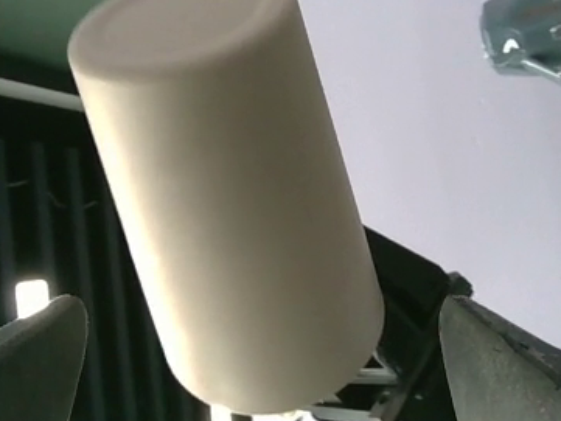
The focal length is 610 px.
From where the picture was taken, pixel x=325, y=347 is about 19.5 cm away.
From where the picture was taken, pixel x=330, y=173 is about 18.2 cm away.
From where the picture was taken, pixel x=417, y=34 is about 83.0 cm away.
From where the picture was taken, pixel x=69, y=151 is about 221.8 cm away.
From where the picture was taken, pixel x=27, y=171 is about 204.4 cm away.
From where the picture was taken, pixel x=358, y=162 is about 87.3 cm away.
